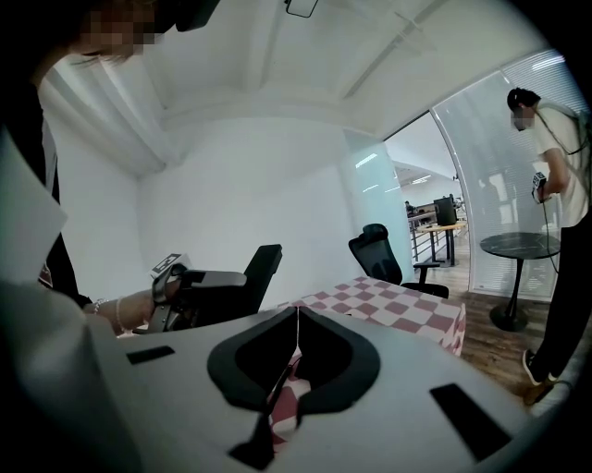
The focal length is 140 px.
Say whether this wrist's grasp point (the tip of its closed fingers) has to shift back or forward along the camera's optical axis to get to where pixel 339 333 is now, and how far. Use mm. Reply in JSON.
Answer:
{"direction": "back", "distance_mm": 43}

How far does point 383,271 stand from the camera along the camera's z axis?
109.3 cm

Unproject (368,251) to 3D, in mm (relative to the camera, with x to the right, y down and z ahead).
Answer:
(612, 129, 1124)

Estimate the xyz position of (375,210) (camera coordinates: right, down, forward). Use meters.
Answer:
(0.965, -0.331, 1.593)

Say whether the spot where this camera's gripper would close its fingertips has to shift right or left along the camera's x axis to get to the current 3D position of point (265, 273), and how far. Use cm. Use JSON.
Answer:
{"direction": "left", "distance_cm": 3.8}

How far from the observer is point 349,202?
1502 mm

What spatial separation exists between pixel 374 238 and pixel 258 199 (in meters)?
1.086

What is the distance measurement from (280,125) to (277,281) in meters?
1.648

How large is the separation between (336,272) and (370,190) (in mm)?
1088

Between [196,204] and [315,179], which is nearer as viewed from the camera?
[196,204]

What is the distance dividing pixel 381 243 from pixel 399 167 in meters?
2.270

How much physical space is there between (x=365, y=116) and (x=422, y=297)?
8.475 feet

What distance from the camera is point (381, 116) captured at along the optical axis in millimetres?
1500

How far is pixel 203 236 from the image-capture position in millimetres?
1055

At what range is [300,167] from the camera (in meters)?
1.345

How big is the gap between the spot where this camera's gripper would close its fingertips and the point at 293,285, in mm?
1228

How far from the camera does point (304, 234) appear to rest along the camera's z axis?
1.327 meters

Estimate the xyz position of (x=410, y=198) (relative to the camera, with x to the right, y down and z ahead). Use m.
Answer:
(2.686, -0.922, 2.740)

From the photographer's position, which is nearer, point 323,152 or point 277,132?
point 277,132

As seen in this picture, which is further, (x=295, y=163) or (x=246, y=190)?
(x=295, y=163)

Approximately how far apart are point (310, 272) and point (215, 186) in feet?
3.890

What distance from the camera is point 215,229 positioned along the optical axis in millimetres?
1089

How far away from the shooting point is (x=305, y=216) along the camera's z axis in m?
1.340

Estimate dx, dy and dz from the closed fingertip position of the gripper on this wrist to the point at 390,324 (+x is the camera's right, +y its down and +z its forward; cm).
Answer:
(31.0, 23.3, 25.3)

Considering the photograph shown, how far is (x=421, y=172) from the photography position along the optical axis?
8.132ft
